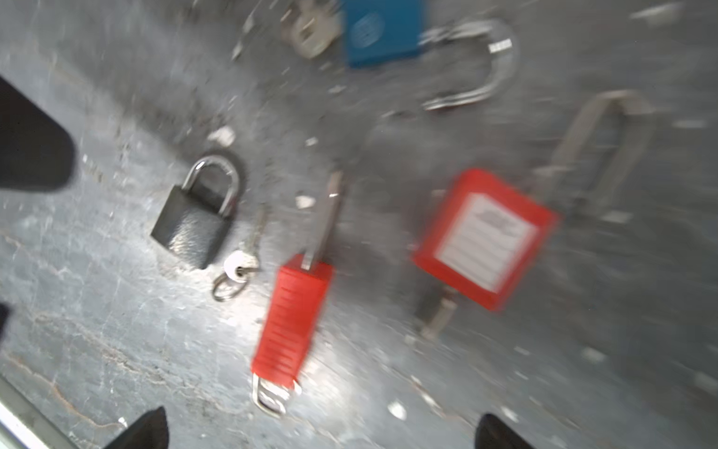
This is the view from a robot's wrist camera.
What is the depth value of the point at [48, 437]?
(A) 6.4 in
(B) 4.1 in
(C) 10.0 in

(A) 6.4 in

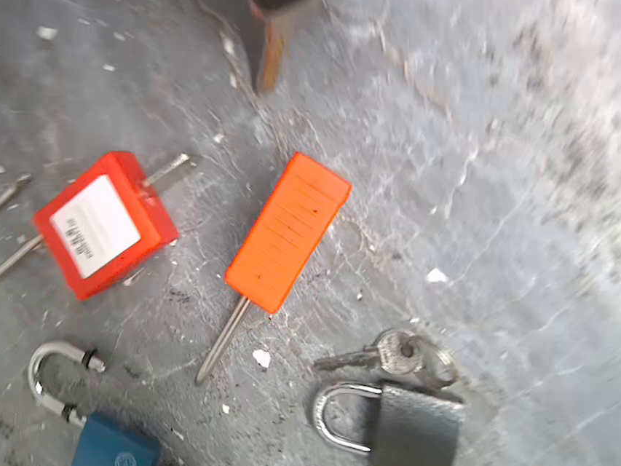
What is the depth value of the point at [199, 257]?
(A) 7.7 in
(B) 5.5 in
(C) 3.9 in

(A) 7.7 in

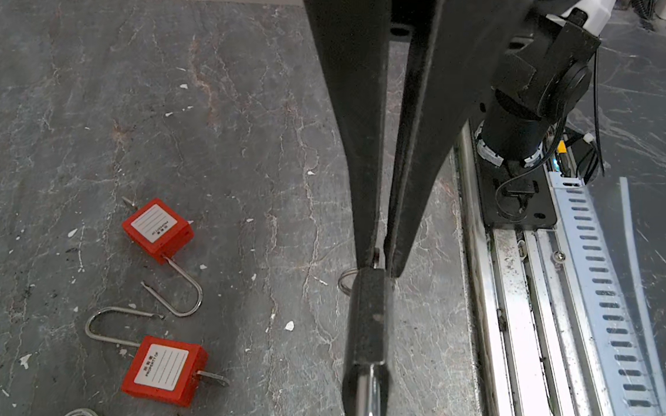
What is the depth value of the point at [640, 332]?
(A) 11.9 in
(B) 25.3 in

(A) 11.9 in

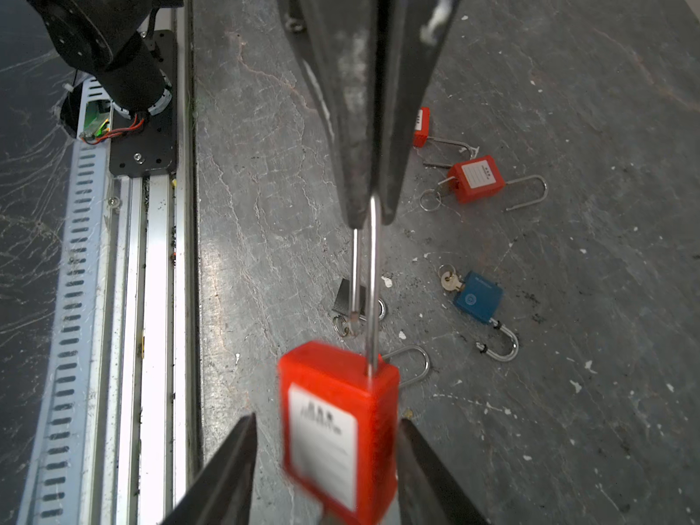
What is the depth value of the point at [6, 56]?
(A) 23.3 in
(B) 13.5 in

(B) 13.5 in

